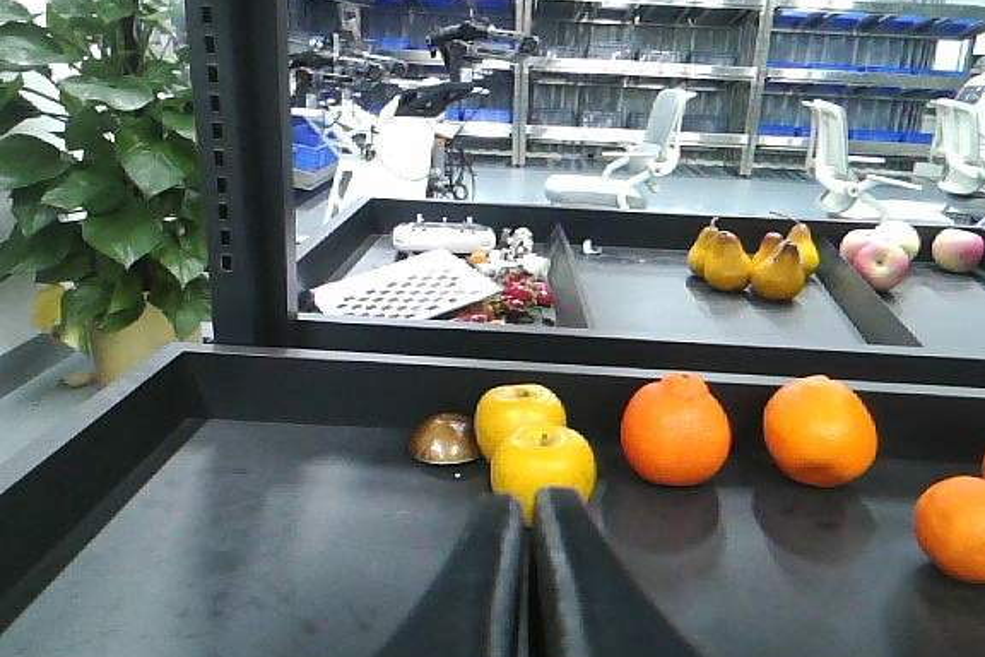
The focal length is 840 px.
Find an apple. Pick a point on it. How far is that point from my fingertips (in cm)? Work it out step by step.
Where the fingertips would meet: pixel (530, 546), depth ≈ 12.0 cm
Apple: pixel (507, 406), depth ≈ 73.5 cm
Ahead = object depth − fingertip depth = 73.5 − 12.0 = 61.5 cm
Right of the fingertips ≈ -1.9 cm
Down from the fingertips ≈ 3.2 cm
Straight-line distance = √(ahead² + right² + down²) = √(61.5² + (-1.9)² + 3.2²) = 61.6 cm
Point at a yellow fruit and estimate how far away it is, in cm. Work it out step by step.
Position in the image: (537, 457)
Edges: (493, 490), (591, 446)
Size in the image = √((591 − 493)² + (490 − 446)²) = 107 px
True size ≈ 8.5 cm
Distance = focal length × true size / size in the image = 840 × 8.5 / 107 = 66.7 cm
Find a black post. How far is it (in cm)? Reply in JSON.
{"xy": [236, 4], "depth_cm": 75.4}
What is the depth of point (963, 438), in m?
0.81
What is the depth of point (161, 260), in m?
2.05
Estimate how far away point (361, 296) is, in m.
1.15
